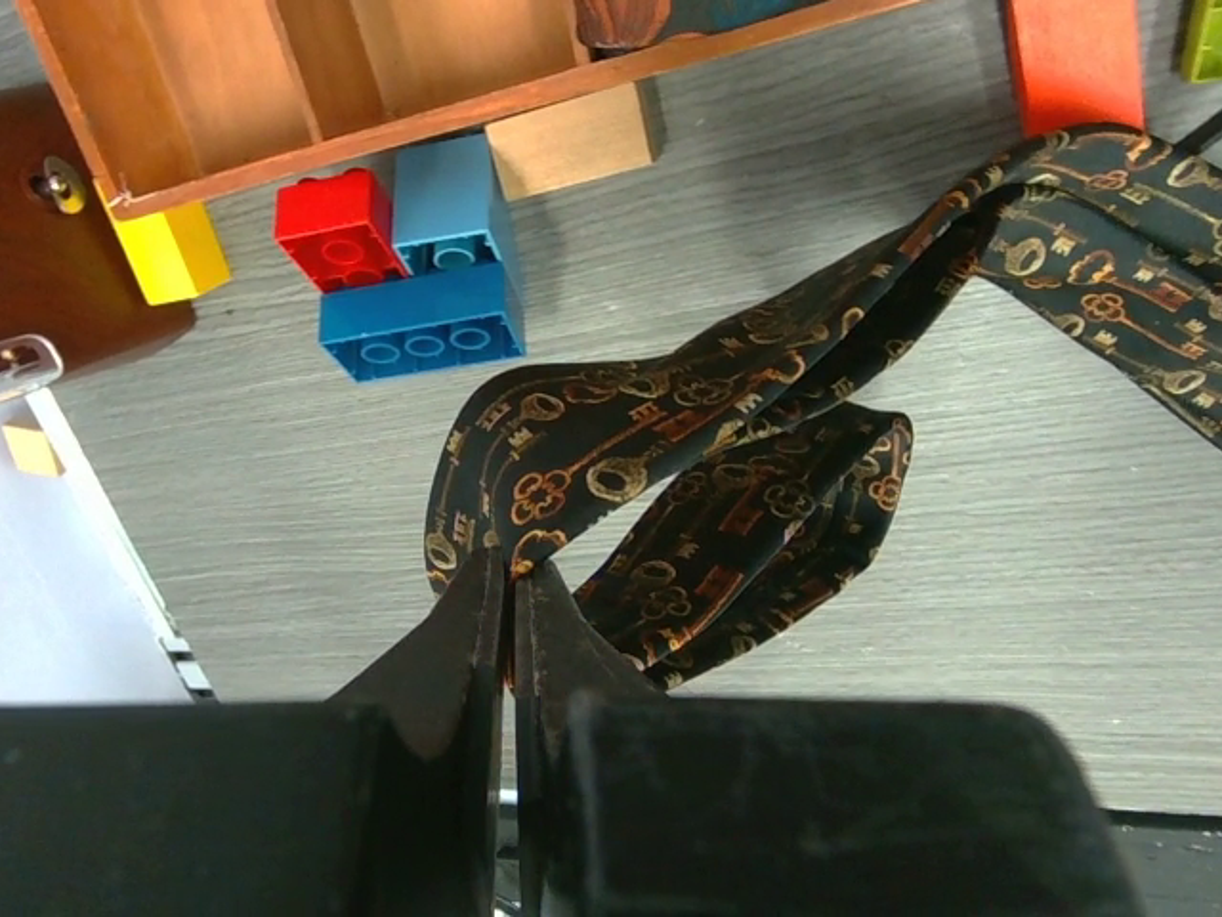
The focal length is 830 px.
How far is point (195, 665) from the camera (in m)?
0.50
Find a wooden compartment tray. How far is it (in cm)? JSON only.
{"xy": [224, 94], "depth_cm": 29.3}
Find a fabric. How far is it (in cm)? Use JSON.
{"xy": [1163, 262], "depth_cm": 21.5}
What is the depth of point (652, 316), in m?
0.29
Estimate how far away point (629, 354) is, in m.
0.30
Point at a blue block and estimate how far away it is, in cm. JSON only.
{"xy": [426, 323], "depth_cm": 26.4}
